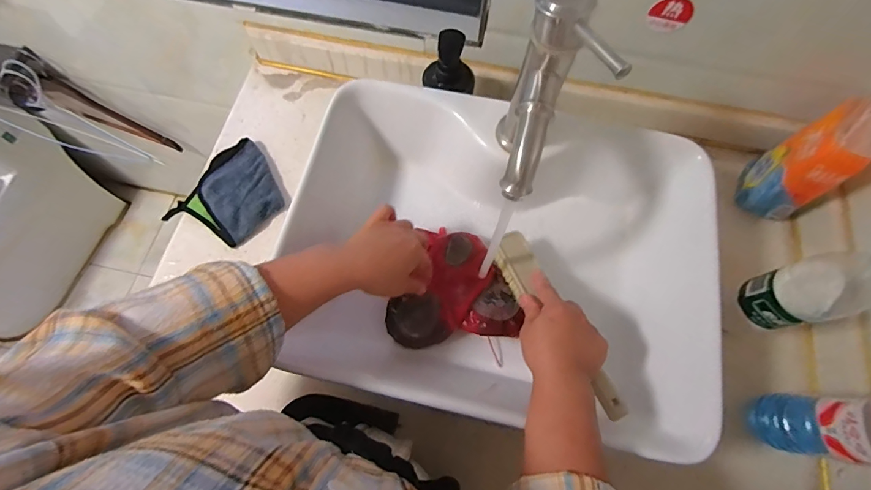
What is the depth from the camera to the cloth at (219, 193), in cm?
55.9
